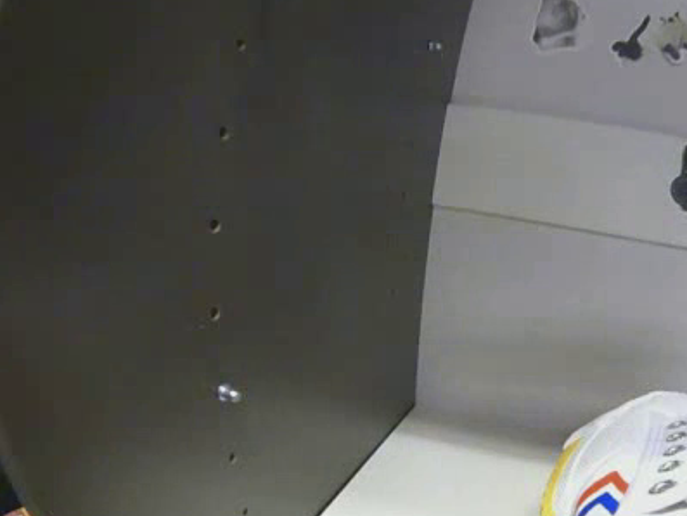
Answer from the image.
The camera sees the pale back wall at <684, 345> at a depth of 0.307 m.
Taking depth into account, point <558, 64> and the open grey shoe cabinet at <165, 222> are 0.273 m apart.
Depth-wise, point <545, 354> exceeds the open grey shoe cabinet at <165, 222> by 0.178 m.
The estimated depth of point <336, 326> from the camera is 0.282 m.
Of point <558, 64> and point <239, 139>, nearest the camera position is point <239, 139>.
